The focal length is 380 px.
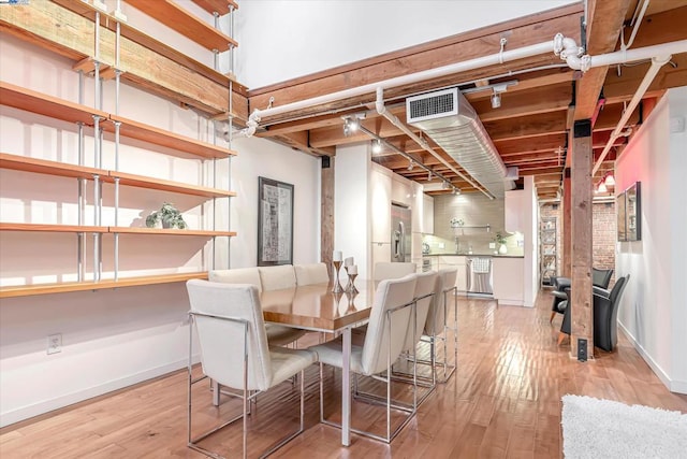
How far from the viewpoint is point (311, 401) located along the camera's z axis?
280 centimetres

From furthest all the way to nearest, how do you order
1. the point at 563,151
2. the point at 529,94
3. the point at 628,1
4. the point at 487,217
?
1. the point at 487,217
2. the point at 563,151
3. the point at 529,94
4. the point at 628,1

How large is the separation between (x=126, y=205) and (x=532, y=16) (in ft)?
11.1

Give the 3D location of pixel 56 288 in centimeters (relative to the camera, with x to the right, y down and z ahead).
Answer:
(-180, 37, 236)

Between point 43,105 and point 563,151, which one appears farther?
point 563,151

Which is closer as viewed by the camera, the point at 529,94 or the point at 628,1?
the point at 628,1

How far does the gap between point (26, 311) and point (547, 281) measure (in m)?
10.6

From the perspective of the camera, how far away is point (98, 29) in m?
2.64

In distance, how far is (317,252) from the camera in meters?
5.53

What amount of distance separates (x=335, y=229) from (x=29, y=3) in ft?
12.6

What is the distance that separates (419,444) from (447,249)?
7713 millimetres

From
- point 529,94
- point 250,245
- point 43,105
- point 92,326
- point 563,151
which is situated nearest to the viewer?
point 43,105

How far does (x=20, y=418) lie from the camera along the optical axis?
2463mm

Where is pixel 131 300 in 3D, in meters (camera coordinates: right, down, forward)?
(-1.75, 0.59, 3.12)

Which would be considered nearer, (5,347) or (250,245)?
(5,347)

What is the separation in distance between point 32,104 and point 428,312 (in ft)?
10.2

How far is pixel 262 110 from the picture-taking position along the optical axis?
385 cm

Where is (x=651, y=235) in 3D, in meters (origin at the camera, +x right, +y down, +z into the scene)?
(2.89, 0.06, 3.54)

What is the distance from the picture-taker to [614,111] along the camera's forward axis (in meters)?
4.11

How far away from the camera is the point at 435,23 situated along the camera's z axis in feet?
9.62

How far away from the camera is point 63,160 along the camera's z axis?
2689mm

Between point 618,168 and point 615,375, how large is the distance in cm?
326

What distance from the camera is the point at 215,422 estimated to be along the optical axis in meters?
2.45
